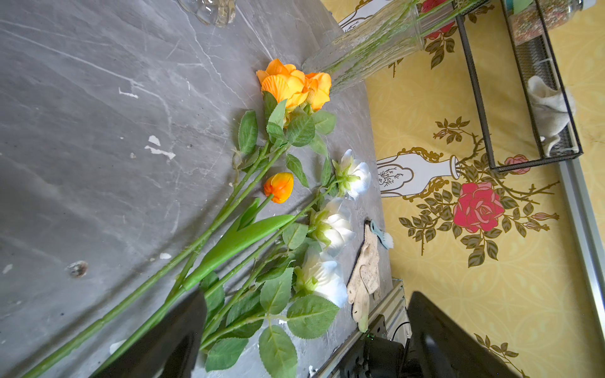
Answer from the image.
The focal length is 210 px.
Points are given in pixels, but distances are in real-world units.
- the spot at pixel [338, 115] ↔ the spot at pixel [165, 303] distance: 45 cm
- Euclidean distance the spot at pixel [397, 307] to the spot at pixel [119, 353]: 63 cm
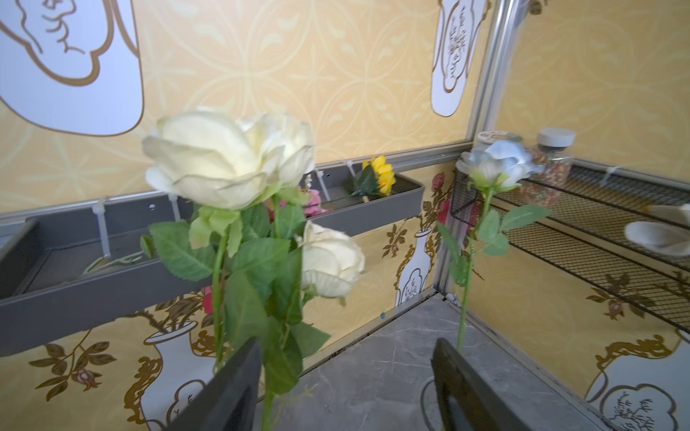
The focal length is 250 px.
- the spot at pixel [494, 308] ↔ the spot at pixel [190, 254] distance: 74 cm
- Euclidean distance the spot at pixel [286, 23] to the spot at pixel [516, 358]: 75 cm
